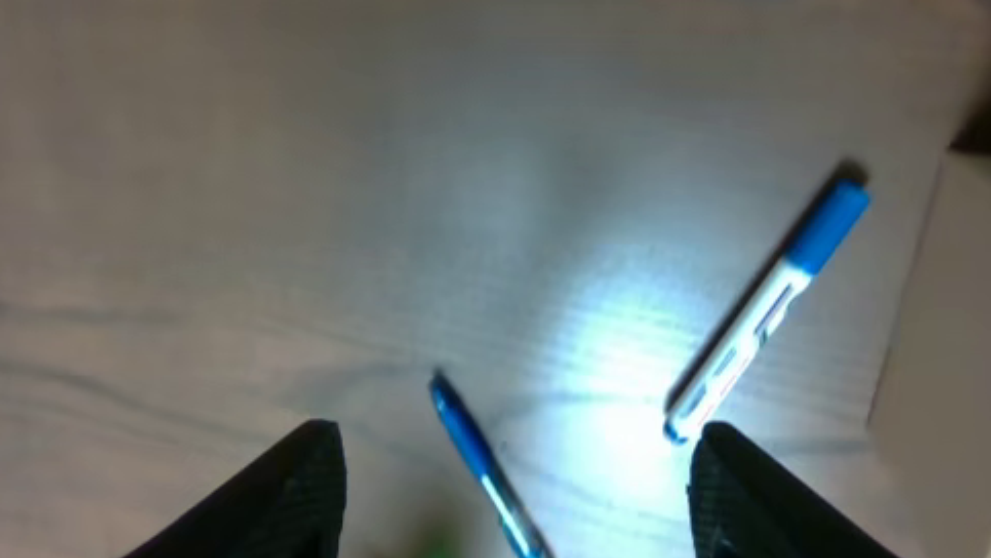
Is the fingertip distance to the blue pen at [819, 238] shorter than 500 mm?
Yes.
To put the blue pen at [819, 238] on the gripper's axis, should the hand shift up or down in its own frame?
Down.
